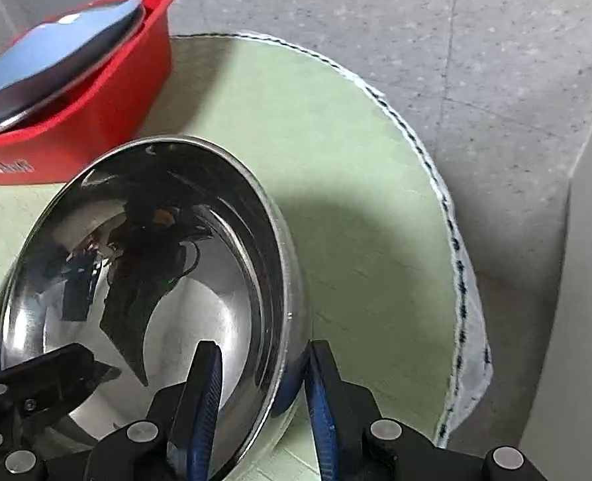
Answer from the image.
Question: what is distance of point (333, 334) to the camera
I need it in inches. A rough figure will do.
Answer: That's 8 in.

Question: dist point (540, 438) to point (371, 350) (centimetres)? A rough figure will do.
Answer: ~43 cm

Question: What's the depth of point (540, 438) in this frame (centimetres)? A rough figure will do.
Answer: It's roughly 43 cm from the lens.

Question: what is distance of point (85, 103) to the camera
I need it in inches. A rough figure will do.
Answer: Around 8 in.

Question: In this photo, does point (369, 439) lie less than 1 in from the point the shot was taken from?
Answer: No.

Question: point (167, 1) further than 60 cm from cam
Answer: No.

